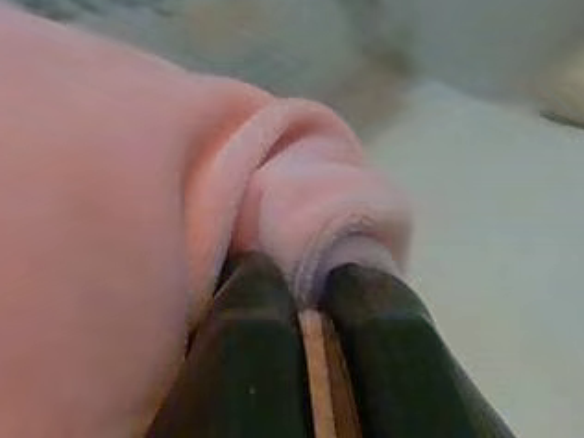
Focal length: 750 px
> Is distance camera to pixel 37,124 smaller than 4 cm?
no
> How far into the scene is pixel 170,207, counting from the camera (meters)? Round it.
about 0.09 m
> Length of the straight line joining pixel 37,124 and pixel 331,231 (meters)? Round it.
about 0.04 m
